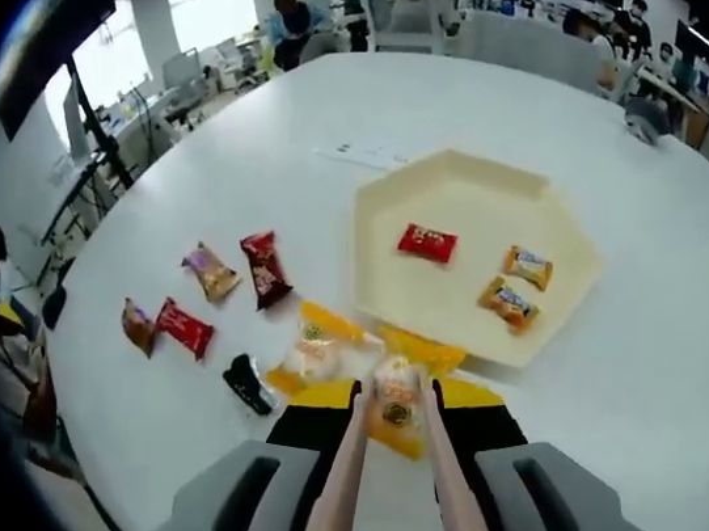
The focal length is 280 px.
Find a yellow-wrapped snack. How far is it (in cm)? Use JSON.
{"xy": [311, 359], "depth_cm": 16.6}
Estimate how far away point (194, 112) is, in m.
2.872
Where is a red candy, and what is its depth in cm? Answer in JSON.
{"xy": [431, 244], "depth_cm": 22.5}
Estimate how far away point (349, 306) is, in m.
0.212
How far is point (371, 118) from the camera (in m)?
0.407
